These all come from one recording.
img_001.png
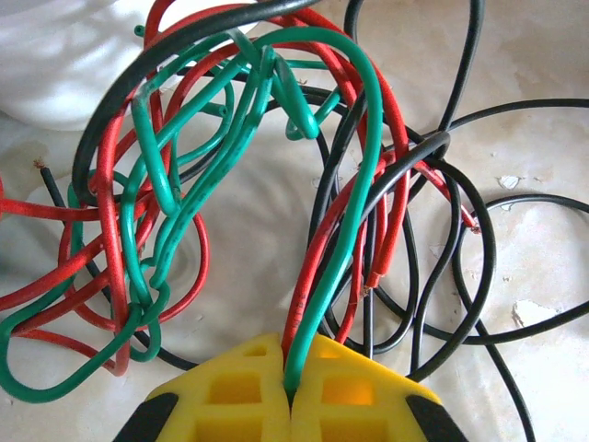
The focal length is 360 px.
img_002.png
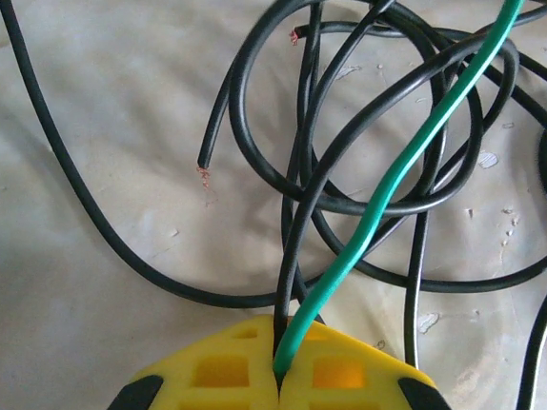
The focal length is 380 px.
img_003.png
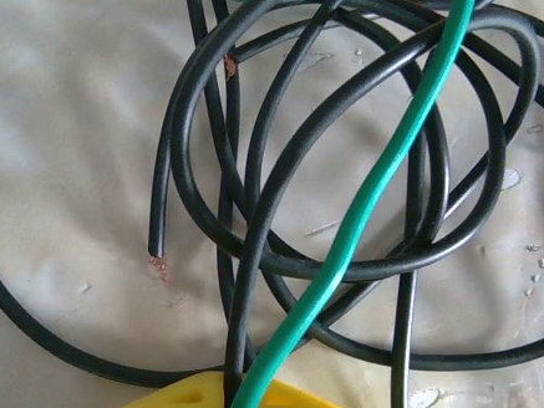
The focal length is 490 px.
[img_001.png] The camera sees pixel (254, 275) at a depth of 139 millimeters.
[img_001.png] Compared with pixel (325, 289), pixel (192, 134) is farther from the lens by 88 millimeters.
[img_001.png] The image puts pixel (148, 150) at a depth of 69 millimeters.
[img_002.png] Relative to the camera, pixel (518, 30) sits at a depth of 134 millimeters.
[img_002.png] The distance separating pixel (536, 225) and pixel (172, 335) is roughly 110 millimeters.
